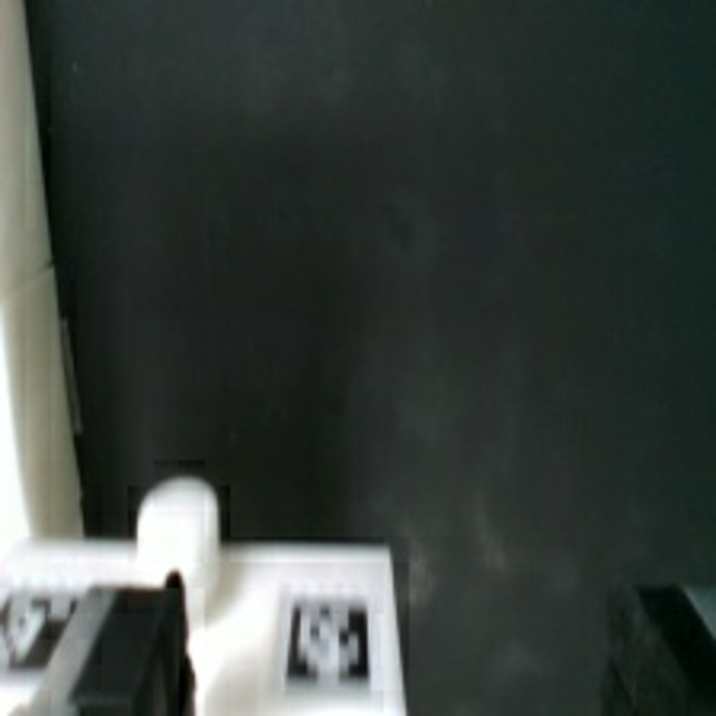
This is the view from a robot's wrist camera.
Please report the distance between the lens and the white knob at (177, 522). Answer: The camera is 125 millimeters from the white knob at (177, 522).
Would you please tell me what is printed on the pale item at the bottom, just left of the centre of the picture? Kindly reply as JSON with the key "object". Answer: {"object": "black-and-white square marker"}
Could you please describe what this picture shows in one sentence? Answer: A blurry wrist-camera view shows a dark surface with a white object bearing black-and-white square markers at the lower left, a pale strip along the left edge, and dark gripper fingers at the bottom corners.
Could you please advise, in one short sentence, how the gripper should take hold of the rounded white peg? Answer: Close the fingers gently around the sides of the peg, keeping them well aligned.
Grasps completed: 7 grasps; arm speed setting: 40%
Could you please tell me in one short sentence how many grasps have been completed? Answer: 7 grasps have been completed.
